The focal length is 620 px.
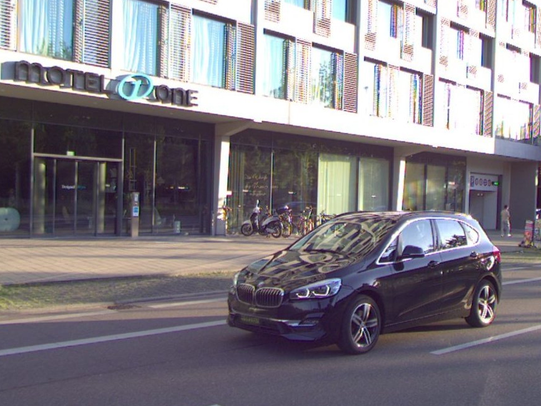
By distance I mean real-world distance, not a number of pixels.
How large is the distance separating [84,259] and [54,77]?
18.8 feet

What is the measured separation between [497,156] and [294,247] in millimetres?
33492

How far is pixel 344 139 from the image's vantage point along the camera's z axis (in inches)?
1147

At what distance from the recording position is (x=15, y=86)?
17102 mm

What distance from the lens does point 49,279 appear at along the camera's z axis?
37.9ft

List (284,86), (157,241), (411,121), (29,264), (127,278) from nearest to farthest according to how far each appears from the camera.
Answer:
(127,278) < (29,264) < (157,241) < (284,86) < (411,121)

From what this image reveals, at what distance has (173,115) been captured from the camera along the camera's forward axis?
73.9 ft

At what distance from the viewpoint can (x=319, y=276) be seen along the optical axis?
672 centimetres

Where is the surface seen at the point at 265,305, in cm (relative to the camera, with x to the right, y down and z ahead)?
(-6, 113, 712)

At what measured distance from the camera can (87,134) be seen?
55784mm

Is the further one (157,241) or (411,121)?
(411,121)

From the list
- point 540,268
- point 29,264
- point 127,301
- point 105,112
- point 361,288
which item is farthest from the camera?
point 105,112

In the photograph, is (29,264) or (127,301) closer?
(127,301)

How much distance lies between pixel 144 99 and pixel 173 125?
3.44 metres

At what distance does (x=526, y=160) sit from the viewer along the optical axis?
39.1 meters

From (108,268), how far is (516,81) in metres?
29.5

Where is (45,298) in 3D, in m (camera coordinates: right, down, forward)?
(-3.69, 1.50, 10.00)

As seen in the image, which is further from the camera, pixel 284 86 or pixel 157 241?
pixel 284 86

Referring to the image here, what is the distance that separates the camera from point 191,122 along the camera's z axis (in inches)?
912

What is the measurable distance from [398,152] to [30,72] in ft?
64.9

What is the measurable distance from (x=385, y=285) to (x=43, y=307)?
5.40 meters

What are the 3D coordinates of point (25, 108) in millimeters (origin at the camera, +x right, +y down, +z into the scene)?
(-7544, -2790, 18884)

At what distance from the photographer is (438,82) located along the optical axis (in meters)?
30.1
